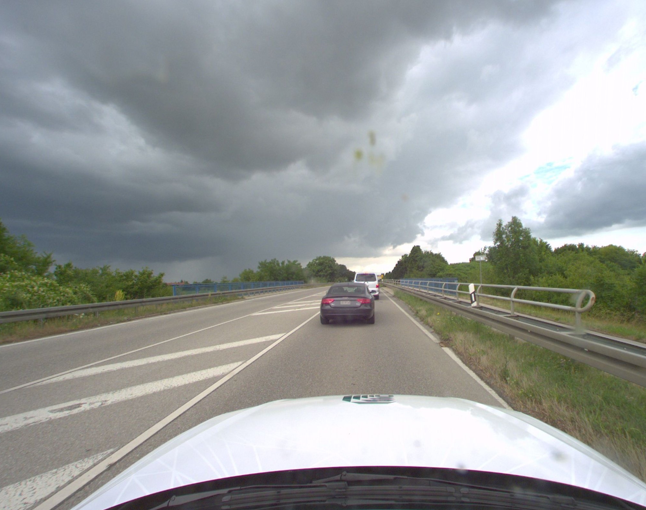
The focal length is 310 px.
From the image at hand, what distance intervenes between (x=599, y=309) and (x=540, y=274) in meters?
5.22

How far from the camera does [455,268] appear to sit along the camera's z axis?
2001 inches

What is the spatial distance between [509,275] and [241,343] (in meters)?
15.4

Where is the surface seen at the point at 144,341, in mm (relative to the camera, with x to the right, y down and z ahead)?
(-4464, 2216, 8539)

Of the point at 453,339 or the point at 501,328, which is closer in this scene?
the point at 501,328

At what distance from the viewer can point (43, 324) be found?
1069 cm

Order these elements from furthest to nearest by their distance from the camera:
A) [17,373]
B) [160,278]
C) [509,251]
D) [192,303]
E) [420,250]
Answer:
[420,250], [160,278], [192,303], [509,251], [17,373]

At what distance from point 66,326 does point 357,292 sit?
30.4ft

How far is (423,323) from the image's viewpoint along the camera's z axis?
9842mm

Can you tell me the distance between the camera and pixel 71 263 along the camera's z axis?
17223mm

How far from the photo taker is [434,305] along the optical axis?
12320 millimetres

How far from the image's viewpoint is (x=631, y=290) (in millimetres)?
7954

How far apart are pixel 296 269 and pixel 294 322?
1690 inches

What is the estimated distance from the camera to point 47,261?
16.3 metres

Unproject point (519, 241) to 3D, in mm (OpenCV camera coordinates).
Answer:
(10786, -750, 15919)

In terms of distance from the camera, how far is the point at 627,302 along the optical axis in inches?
400

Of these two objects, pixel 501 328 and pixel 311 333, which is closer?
pixel 501 328

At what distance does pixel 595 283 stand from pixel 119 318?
17254 mm

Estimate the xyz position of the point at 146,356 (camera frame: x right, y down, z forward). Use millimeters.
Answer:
(-3529, 2059, 6803)

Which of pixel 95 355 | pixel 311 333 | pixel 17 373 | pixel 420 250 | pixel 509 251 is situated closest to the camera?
pixel 17 373

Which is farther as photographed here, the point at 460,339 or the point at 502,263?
the point at 502,263

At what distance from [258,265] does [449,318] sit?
45.5 m

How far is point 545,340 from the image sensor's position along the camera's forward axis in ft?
13.4
